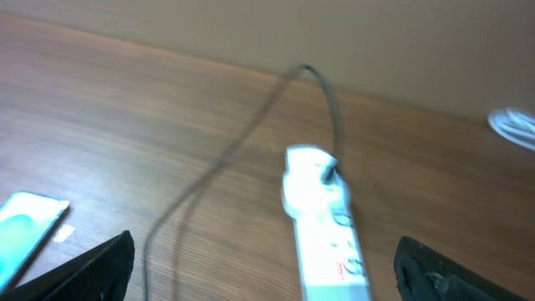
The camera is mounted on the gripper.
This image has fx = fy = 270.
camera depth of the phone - 12.3 inches
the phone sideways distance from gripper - 10.7 inches to the left
